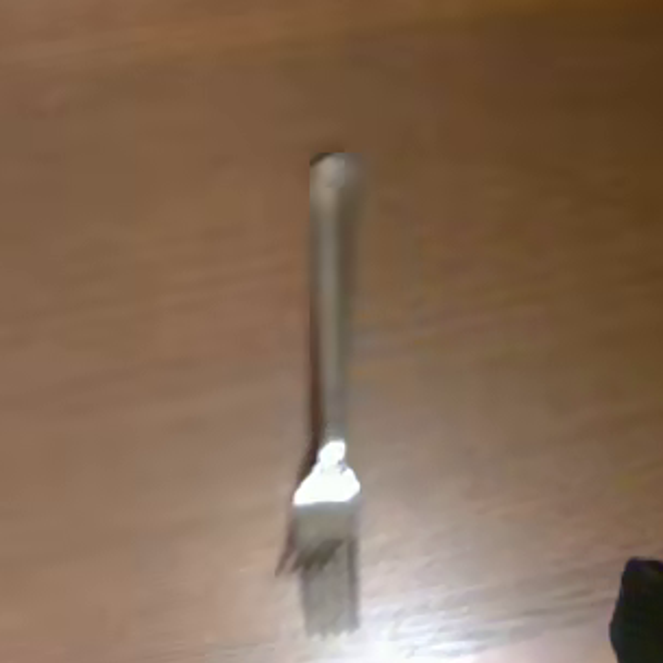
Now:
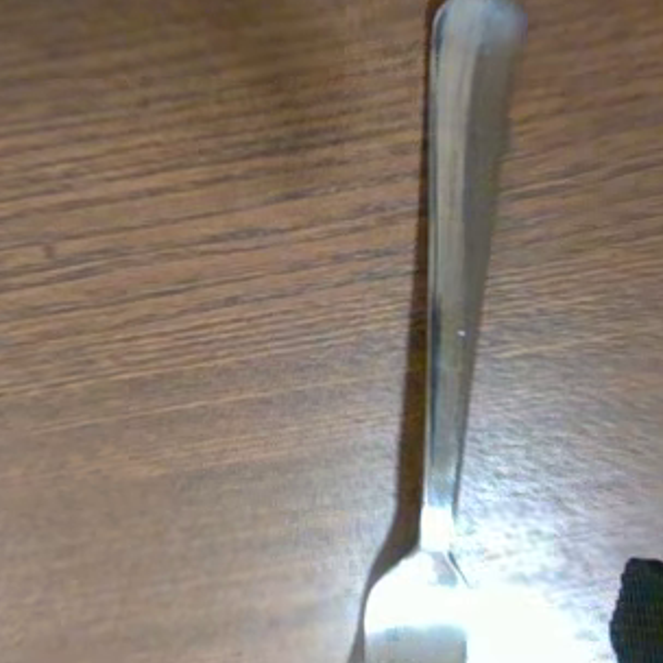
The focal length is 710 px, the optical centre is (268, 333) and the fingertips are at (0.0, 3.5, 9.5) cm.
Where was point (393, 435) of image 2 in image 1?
[301, 395]
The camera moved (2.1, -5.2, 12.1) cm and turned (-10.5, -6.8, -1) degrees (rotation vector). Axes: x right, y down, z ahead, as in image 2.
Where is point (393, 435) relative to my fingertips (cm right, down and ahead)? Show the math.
Match in image 1: (301, 395)
Lens distortion: small
With the camera's turn undone = (301, 395) rotated by (10.5, 6.8, 1) degrees = (387, 266)
Shift in y = 266 - 435 = -169 px
Pixels from centre = 266 - 333 = -67 px
Depth = (focal length * move down - pixels from centre * move ahead) / shift = (710 * (-5.2) - (-67) * 12.1) / (-169) = (-3692 - (-810.7)) / (-169) = -2881.3 / (-169) = 17.0 cm
Right of the camera = (x - centre x) * depth / focal length = (393 - 268) * 17.0 / 710 = 3.0 cm
Down from the camera = (y - centre y) * depth / focal length = (435 - 333) * 17.0 / 710 = 2.4 cm
From the fingertips = (right, down, depth) - fingertips = (3.0, 2.4, 17.0) - (0.0, 3.5, 9.5) = (3.0, -1.1, 7.5) cm
Would the fingertips close on that exact spot? no
